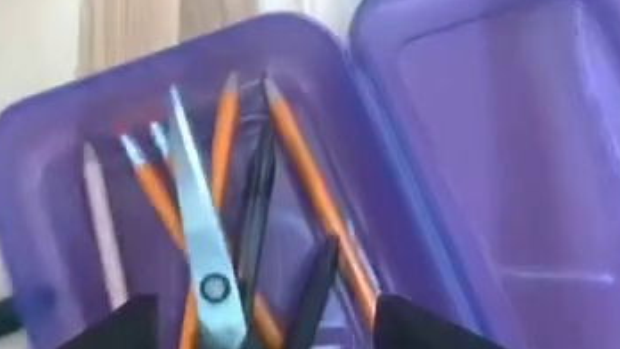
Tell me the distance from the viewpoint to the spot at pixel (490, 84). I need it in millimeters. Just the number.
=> 261
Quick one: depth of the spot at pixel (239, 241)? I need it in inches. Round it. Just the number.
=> 9
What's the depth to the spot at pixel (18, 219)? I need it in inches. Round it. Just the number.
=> 8
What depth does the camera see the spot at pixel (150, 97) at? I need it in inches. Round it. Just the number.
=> 9
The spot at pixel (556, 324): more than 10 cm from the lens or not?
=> yes
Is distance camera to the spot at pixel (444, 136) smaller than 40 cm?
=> yes
